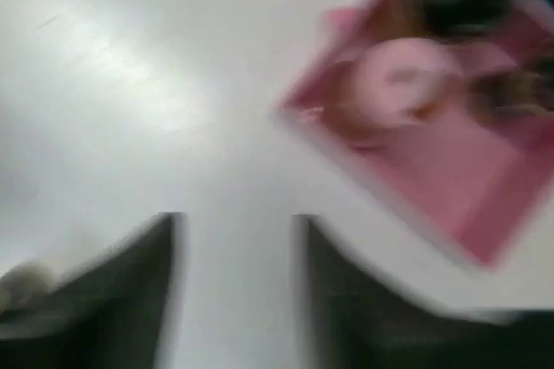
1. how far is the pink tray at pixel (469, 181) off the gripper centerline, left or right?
Right 0.164 m.
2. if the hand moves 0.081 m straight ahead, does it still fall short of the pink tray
Yes.
